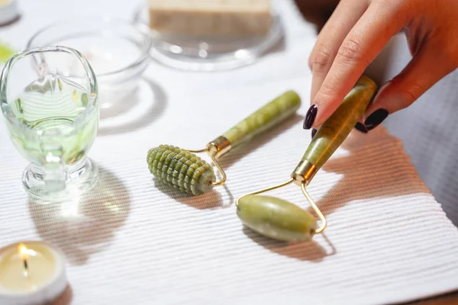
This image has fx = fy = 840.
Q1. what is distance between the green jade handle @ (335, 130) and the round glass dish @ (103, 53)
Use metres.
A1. 0.21

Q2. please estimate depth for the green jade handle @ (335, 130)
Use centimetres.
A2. 55

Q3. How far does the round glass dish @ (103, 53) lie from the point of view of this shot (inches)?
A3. 26

